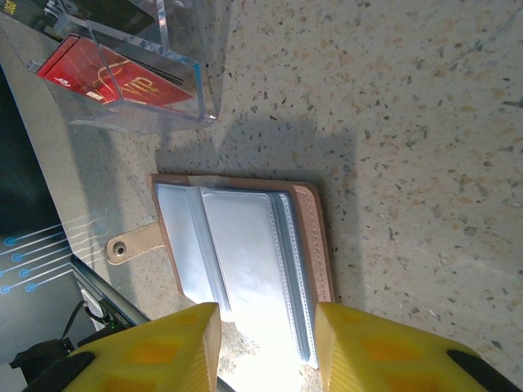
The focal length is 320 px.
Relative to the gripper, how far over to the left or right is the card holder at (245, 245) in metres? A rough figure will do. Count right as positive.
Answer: -0.01
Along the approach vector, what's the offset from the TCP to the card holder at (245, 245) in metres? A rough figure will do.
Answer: 0.07
